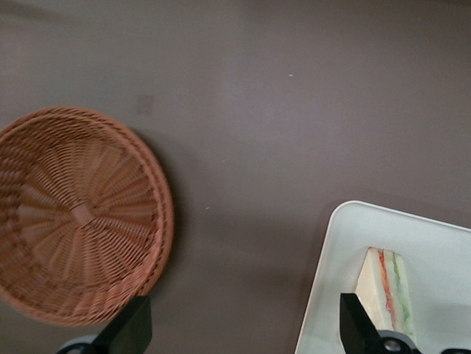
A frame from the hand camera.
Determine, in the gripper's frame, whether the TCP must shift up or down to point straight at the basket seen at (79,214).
down
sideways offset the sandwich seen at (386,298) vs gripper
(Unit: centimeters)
right: 15.7
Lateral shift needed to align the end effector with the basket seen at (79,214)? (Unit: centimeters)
left: 26.2
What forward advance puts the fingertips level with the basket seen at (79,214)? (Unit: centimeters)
30.1
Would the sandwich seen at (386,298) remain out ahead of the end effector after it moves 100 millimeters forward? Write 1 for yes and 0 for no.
1
